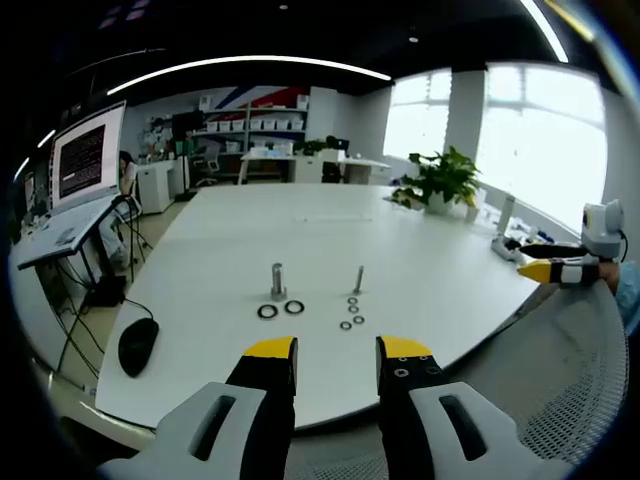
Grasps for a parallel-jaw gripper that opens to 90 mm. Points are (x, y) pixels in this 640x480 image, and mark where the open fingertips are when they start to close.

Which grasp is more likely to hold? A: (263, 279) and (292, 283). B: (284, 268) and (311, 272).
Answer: A

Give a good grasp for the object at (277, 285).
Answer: [[266, 280], [289, 280]]

